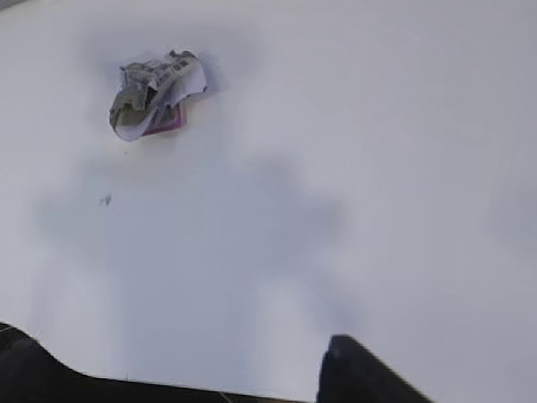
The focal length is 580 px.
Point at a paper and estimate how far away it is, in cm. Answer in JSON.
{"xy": [149, 106], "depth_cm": 29.9}
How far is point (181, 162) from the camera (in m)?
0.320
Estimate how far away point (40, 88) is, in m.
0.334
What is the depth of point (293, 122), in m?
0.312
